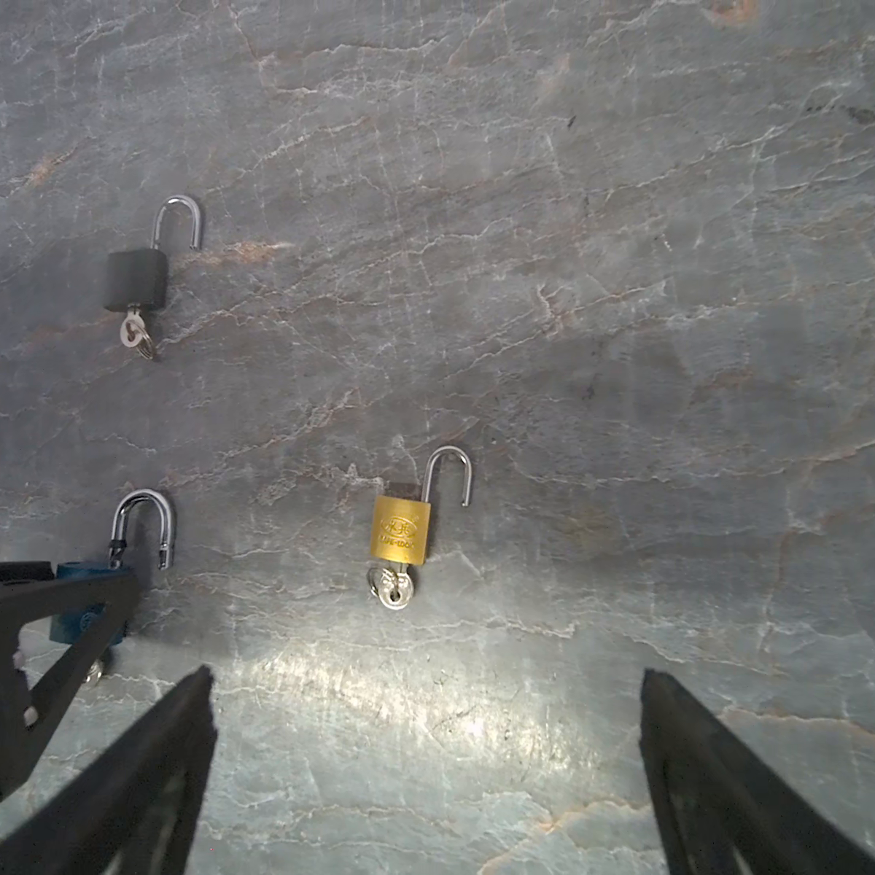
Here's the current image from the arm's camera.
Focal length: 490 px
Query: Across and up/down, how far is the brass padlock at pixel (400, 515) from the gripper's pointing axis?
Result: 8 millimeters to the left, then 38 millimeters down
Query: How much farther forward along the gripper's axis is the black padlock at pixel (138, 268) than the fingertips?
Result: Approximately 207 millimeters
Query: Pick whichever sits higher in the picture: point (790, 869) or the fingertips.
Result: The fingertips
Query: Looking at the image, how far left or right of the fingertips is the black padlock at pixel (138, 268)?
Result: 150 millimeters to the left
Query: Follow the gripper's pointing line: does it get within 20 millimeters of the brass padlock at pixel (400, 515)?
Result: Nope
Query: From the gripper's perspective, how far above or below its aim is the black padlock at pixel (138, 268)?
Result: 38 millimeters up
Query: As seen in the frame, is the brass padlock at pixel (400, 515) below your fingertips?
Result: Nope
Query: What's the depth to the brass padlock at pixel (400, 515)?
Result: Approximately 205 millimeters
